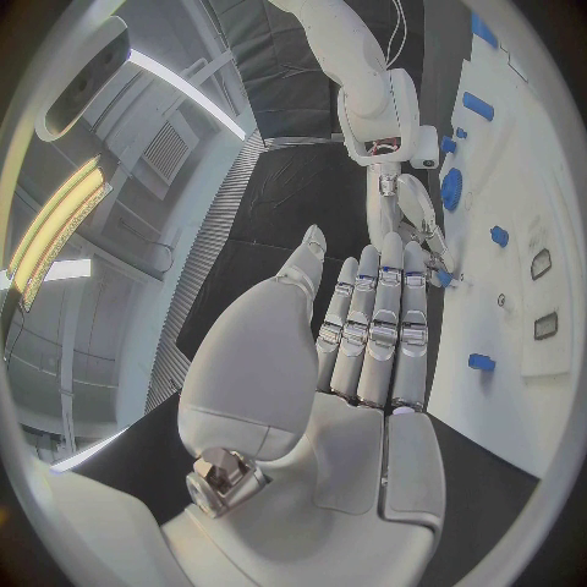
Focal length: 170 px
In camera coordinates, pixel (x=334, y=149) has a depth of 1.00 metres.
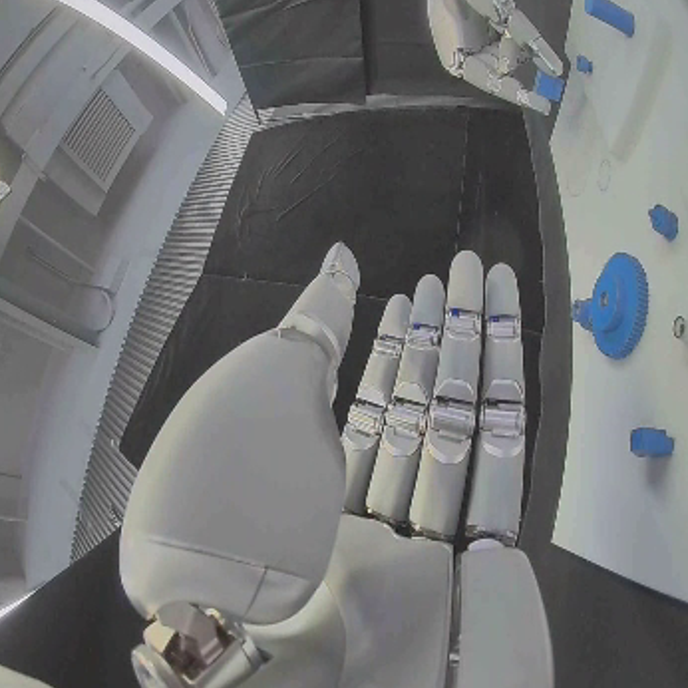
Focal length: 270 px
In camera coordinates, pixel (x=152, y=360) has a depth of 1.08 metres.
